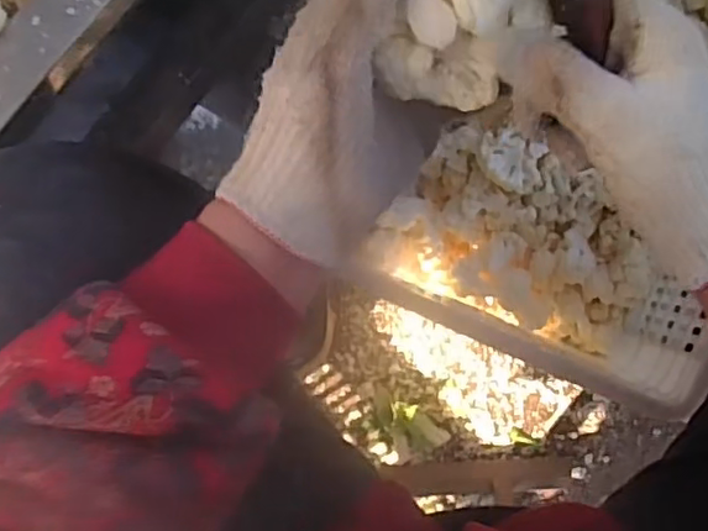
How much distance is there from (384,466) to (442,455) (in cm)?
6.6

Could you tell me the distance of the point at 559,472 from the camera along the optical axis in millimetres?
819

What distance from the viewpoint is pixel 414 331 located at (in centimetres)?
83.6

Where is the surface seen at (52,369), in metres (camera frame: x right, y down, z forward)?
(-0.112, 0.040, 0.313)

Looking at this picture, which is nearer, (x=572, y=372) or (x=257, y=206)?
(x=257, y=206)

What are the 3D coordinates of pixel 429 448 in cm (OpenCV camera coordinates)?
(9.1, 20.9, 82.8)

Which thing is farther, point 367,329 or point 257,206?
point 367,329

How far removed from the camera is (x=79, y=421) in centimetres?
30.5

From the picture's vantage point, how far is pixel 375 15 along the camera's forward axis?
30.9cm

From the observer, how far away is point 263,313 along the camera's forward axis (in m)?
0.336

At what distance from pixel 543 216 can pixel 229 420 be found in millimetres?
456

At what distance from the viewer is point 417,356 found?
836 mm

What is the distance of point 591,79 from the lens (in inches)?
11.39

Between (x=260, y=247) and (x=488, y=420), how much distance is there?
0.568 meters

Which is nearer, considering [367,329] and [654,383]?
[654,383]

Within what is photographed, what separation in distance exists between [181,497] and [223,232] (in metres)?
0.112

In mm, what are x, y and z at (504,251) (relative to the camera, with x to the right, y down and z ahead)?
(152, -14, 701)

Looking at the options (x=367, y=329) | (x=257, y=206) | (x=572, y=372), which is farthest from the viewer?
(x=367, y=329)

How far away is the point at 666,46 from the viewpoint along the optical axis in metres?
0.288

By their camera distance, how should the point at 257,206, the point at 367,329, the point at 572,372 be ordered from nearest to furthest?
1. the point at 257,206
2. the point at 572,372
3. the point at 367,329

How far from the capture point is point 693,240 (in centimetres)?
29.7

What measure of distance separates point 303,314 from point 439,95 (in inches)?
4.91

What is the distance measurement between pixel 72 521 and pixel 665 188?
27.1 cm
